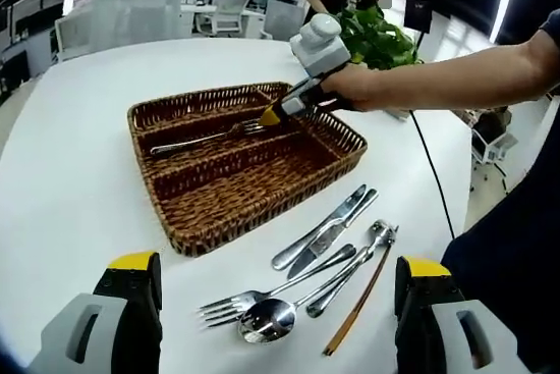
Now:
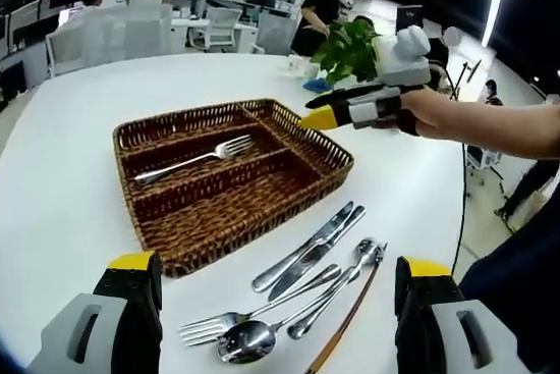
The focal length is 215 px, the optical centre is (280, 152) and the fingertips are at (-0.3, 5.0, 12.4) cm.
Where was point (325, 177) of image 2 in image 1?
[341, 159]
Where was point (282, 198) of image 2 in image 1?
[300, 178]
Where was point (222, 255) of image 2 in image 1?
[242, 233]
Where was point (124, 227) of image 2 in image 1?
[142, 206]
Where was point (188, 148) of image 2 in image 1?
[205, 128]
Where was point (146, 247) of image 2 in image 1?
[166, 224]
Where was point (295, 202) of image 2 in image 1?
[313, 182]
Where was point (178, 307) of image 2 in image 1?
[199, 286]
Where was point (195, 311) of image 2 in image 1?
[215, 291]
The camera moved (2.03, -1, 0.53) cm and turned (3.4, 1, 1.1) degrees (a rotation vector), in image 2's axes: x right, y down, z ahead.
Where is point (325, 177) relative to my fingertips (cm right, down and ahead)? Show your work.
In image 1: (341, 159)
Lens distortion: too large to triangulate
Depth ≈ 30.6 cm
Right of the camera ≈ 6.5 cm
Down from the camera ≈ 3.7 cm
From the fingertips = (right, down, depth) − fingertips = (6.5, 3.7, 30.6) − (-0.3, 5.0, 12.4) = (6.8, -1.3, 18.2) cm
Between the fingers? no
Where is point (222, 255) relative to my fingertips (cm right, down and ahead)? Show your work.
In image 1: (242, 233)
Lens distortion: too large to triangulate
Depth ≈ 21.8 cm
Right of the camera ≈ -6.6 cm
Down from the camera ≈ 11.6 cm
From the fingertips = (right, down, depth) − fingertips = (-6.6, 11.6, 21.8) − (-0.3, 5.0, 12.4) = (-6.3, 6.6, 9.4) cm
Between the fingers? no
